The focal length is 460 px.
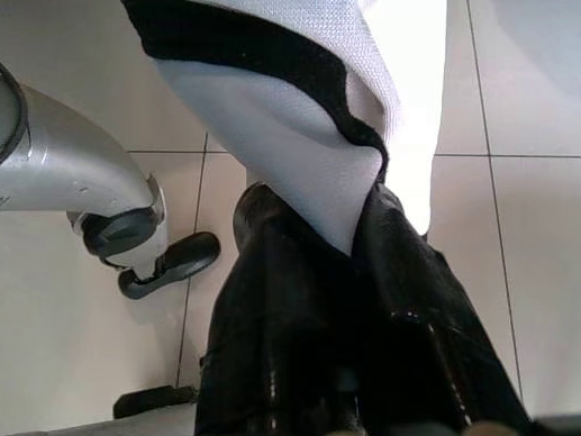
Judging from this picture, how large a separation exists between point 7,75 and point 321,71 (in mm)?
314

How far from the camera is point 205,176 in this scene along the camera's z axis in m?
0.849

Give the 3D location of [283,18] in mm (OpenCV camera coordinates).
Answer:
(-1, -29, 64)

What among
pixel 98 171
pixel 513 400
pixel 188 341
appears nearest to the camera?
pixel 513 400

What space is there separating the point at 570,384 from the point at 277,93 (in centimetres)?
82.3

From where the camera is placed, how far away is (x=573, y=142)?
2.771ft

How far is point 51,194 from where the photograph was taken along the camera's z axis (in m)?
0.366

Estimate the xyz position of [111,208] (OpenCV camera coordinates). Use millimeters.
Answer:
(-177, -10, 447)

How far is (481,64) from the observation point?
89.5cm

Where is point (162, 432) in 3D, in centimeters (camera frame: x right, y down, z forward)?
(-9.5, 15.9, 33.7)

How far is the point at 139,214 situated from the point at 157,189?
4.2 cm

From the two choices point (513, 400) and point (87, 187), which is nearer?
point (513, 400)

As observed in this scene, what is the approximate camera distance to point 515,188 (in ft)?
2.711

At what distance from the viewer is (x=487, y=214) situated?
0.815 metres

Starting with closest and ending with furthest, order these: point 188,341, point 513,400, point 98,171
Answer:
point 513,400
point 98,171
point 188,341

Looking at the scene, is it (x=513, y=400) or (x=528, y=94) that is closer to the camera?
(x=513, y=400)

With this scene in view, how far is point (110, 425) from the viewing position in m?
0.315

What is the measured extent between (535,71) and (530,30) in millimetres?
94

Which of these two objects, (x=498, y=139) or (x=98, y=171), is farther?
(x=498, y=139)

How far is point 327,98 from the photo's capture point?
0.068 m

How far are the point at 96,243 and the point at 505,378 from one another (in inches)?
18.75

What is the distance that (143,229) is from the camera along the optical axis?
1.644 ft

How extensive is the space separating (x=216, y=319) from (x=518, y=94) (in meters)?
0.964
